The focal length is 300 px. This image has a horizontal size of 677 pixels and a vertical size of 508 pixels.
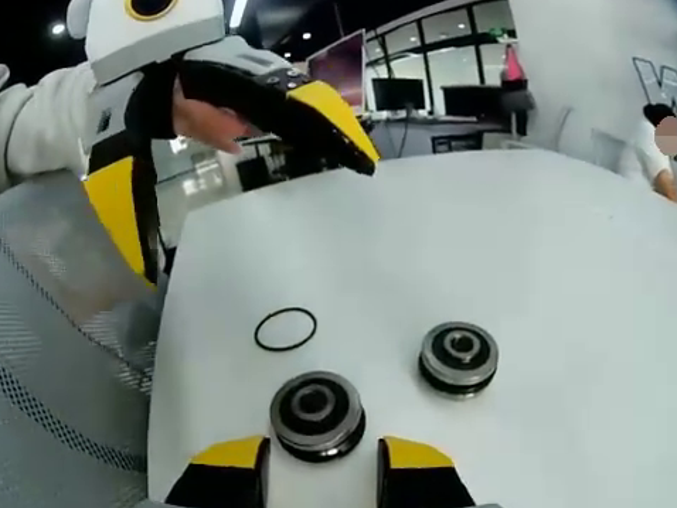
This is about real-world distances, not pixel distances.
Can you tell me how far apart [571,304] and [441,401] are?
0.452 ft

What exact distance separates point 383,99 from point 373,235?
2616 millimetres

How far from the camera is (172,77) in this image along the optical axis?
0.436ft

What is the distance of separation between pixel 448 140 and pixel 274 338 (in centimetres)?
219.0

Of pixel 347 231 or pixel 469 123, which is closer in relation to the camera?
pixel 347 231

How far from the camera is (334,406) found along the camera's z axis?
11.4 centimetres

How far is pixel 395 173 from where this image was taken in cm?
55.9

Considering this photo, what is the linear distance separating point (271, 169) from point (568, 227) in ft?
13.45

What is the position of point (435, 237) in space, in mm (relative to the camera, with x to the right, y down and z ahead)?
(98, -19, 292)

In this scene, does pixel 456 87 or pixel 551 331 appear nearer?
pixel 551 331

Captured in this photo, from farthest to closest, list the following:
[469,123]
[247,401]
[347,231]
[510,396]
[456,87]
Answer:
[456,87], [469,123], [347,231], [247,401], [510,396]

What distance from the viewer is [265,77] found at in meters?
0.12

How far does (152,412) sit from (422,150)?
7.300 ft

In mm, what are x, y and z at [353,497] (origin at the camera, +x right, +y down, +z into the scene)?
(8, 97, 91)

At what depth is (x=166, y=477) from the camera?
9.8 cm

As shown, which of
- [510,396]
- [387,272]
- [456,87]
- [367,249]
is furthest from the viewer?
[456,87]

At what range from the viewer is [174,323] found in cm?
21.6

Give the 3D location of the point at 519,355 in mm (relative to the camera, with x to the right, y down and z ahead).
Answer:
(107, 55, 145)

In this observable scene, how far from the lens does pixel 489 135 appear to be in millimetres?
2000

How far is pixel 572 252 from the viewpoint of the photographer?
238 mm

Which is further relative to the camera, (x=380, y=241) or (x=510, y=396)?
(x=380, y=241)

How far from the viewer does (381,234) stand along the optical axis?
31.0 centimetres

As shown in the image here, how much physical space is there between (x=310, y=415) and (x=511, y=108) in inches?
102.55
